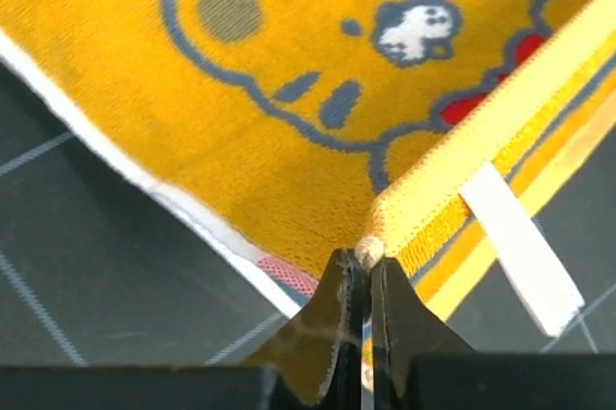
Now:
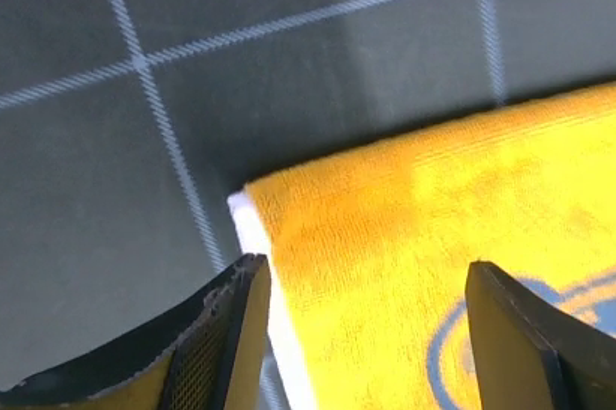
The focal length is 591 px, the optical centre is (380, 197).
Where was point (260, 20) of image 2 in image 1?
out of view
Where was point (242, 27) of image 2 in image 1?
out of view
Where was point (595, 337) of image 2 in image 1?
on the gripper
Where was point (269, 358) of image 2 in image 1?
out of view
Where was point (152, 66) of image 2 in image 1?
out of view
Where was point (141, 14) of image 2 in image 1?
out of view
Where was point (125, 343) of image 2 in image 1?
on the gripper
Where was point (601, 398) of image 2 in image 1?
on the gripper
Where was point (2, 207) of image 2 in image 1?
out of view
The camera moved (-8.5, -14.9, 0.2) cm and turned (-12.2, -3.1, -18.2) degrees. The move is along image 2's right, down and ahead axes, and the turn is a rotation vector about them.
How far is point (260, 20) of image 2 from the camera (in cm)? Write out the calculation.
Same point in image 1: out of view, so can't triangulate
Estimated depth: about 16.6 cm
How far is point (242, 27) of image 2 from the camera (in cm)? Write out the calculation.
Same point in image 1: out of view, so can't triangulate
Estimated depth: about 16.5 cm
